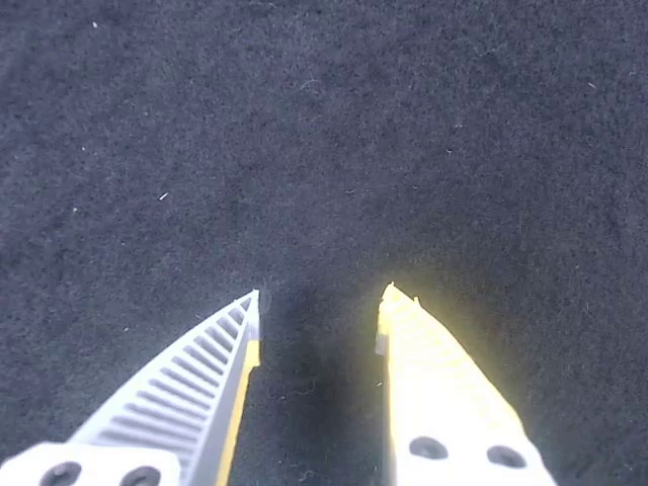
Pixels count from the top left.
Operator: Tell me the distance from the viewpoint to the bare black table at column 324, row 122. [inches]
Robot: 6.0
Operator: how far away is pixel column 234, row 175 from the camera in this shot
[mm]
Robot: 148
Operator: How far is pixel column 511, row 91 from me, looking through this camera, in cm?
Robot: 16.6
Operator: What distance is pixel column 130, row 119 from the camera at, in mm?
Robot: 141
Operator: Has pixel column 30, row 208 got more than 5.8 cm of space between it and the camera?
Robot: yes
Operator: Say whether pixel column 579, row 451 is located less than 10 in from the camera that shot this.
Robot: yes
